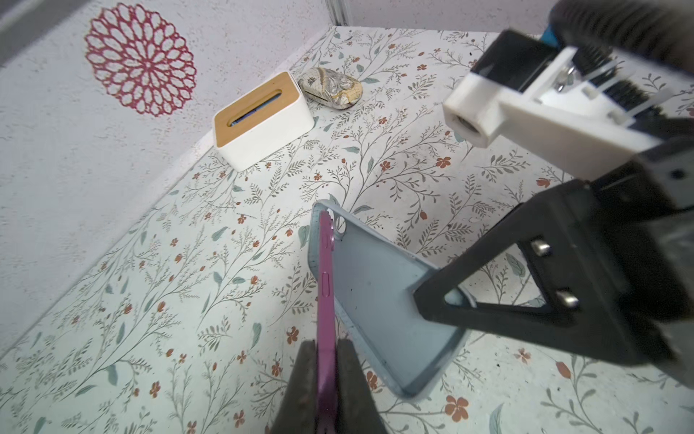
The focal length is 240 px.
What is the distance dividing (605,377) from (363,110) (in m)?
0.41

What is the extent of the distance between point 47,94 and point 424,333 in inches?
24.41

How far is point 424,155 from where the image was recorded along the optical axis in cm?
33.8

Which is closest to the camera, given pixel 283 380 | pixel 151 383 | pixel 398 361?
pixel 398 361

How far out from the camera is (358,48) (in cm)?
53.8

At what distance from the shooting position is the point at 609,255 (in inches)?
3.59

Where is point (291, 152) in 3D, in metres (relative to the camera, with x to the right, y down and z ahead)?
(-0.064, -0.106, 0.444)

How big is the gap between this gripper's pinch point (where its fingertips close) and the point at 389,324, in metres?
0.07

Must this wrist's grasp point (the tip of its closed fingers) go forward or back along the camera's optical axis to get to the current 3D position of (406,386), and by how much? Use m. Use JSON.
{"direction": "forward", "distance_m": 0.047}

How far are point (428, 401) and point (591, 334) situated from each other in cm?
16.3

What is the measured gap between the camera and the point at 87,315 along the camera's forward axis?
0.43m

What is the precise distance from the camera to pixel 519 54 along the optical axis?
12.1 centimetres

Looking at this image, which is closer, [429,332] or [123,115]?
[429,332]

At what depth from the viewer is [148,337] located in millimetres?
353

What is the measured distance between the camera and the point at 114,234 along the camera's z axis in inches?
20.66

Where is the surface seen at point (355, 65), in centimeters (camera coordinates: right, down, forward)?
(6.1, -29.3, 50.7)

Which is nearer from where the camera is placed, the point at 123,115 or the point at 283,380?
the point at 283,380

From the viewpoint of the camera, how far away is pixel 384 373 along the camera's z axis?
0.15m

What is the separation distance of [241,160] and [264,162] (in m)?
0.04

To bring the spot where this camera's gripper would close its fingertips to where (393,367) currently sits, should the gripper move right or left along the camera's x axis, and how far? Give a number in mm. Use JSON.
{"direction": "right", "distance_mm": 41}

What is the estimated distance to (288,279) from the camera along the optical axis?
1.049 feet

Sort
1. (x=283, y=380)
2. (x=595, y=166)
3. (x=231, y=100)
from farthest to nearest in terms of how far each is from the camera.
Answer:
(x=231, y=100), (x=283, y=380), (x=595, y=166)

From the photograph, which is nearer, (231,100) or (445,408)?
(445,408)

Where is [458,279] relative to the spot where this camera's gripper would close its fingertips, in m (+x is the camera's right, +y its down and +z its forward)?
(0.070, -0.019, 0.033)

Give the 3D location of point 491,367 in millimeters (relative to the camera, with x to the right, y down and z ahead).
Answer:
(142, 123, 209)

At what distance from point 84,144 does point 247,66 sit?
359 millimetres

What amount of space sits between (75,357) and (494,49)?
2.049 feet
